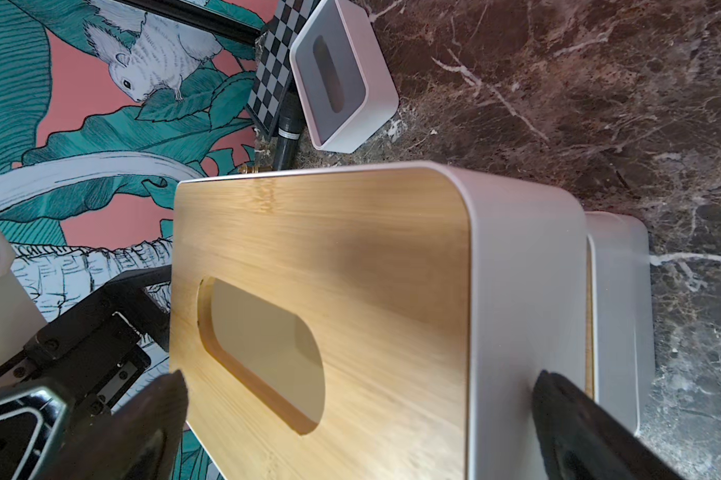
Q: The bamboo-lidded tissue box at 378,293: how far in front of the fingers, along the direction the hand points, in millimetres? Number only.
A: 10
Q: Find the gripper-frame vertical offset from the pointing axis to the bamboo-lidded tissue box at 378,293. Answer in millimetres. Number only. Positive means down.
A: -23
